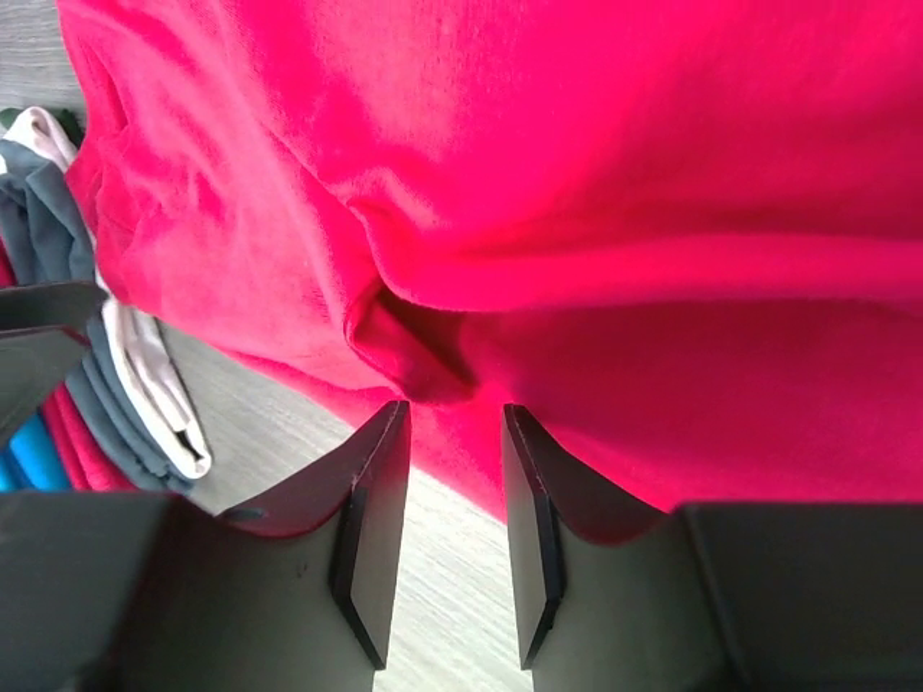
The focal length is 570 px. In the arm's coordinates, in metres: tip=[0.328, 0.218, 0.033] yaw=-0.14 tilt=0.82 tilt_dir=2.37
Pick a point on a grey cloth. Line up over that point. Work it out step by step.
Grey cloth: at (49, 248)
Spot straight below the gripper: (473, 401)
Error right in the image ≈ -0.266 m
Error up in the image ≈ 0.002 m
Image right, in the arm's axes = (cos(yaw), sin(yaw)) = (cos(-0.14), sin(-0.14)) = (0.990, -0.140)
Image up, in the arm's axes = (-sin(yaw), cos(yaw)) = (0.140, 0.990)
Move = error right × image right + error up × image up = -0.266 × (0.990, -0.140) + 0.002 × (0.140, 0.990) = (-0.263, 0.039) m
Goal = tip + move = (0.328, 0.218) + (-0.263, 0.039) = (0.065, 0.257) m
Length of the move = √((-0.263)² + 0.039²) = 0.266 m
Lined up already (within 0.02 m)? 0.266 ≥ 0.02, so no
